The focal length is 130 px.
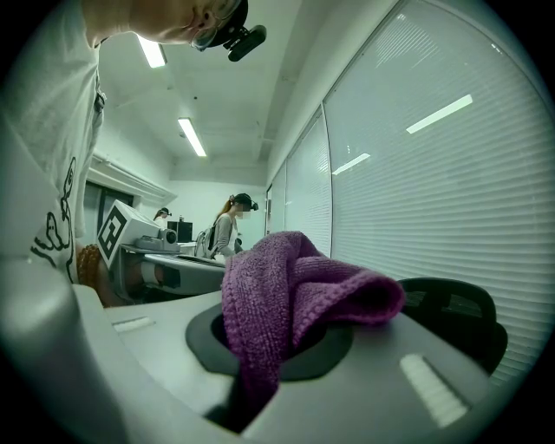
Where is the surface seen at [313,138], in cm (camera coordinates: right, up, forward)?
(38.0, 79.1, 115.8)

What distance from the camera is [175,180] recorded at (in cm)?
367.1

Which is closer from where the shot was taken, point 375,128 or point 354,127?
point 375,128

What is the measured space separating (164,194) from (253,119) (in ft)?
11.363

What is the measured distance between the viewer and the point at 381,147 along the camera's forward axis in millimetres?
480

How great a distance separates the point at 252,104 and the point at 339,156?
236.4cm

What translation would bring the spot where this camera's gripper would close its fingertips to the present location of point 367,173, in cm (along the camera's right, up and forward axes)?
(48.5, 28.7, 47.4)

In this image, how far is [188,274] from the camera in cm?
10.3

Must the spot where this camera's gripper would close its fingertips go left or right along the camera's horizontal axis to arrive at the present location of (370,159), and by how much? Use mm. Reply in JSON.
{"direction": "right", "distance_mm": 495}

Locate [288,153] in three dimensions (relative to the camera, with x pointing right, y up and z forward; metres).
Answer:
(0.207, 1.011, 1.942)

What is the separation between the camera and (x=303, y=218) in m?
1.345

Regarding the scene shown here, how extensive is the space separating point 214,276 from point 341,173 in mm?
903

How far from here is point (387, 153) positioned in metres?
0.453

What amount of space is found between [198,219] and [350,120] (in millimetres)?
4301

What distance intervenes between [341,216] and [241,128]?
317.2 cm

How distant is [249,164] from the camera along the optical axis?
421.0 cm

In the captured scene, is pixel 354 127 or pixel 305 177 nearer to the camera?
pixel 354 127

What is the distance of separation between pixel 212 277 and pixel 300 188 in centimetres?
144.2

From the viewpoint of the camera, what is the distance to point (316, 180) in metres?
1.112

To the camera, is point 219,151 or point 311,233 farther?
point 219,151

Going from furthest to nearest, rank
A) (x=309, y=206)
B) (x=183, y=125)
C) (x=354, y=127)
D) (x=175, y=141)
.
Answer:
(x=175, y=141) → (x=183, y=125) → (x=309, y=206) → (x=354, y=127)

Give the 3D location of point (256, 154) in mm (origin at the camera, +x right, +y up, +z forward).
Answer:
(-589, 1959, 3815)

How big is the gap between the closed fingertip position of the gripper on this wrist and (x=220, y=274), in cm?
4.8

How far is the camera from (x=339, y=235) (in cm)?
78.2

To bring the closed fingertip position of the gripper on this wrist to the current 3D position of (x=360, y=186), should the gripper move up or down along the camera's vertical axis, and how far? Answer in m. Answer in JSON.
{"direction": "up", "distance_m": 0.227}

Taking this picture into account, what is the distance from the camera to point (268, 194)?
413.8 cm

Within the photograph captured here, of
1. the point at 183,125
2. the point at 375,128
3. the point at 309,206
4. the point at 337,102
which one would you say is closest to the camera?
the point at 375,128
